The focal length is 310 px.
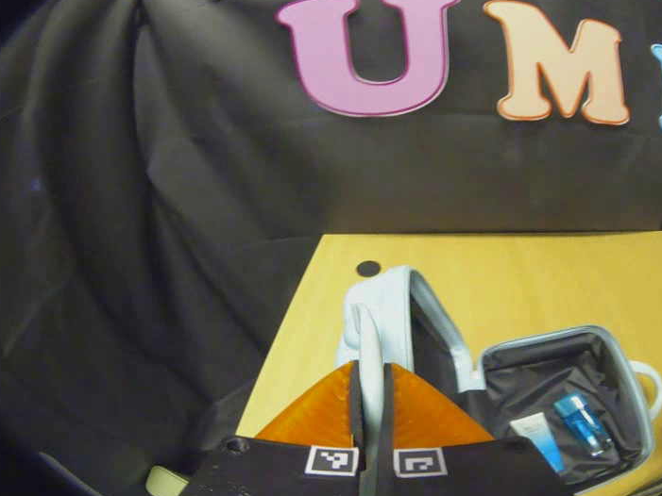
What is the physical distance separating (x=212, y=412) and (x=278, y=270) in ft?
1.815

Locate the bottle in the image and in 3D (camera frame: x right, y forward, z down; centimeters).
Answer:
(583, 419), at (31.3, 22.5, 26.4)

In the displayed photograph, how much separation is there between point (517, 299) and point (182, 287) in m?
0.776

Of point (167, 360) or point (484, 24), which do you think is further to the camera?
point (167, 360)

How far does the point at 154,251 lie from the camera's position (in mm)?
649

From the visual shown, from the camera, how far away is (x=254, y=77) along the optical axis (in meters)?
0.498

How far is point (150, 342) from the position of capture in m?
0.620

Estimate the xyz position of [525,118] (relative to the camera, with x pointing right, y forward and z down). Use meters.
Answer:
(0.362, 0.440, -0.287)

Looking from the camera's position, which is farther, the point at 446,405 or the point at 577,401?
the point at 577,401

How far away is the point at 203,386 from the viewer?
0.752m

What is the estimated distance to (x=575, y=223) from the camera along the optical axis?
561mm

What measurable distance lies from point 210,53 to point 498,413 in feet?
2.832

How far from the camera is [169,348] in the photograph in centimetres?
67.3

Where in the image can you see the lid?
(389, 310)

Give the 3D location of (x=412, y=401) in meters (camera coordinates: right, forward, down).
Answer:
(0.028, 0.098, 0.067)

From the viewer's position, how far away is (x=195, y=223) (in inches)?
28.38

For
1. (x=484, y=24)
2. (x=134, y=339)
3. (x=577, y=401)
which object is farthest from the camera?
(x=134, y=339)

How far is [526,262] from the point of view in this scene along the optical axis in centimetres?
54.8

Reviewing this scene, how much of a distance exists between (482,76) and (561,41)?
0.209 metres
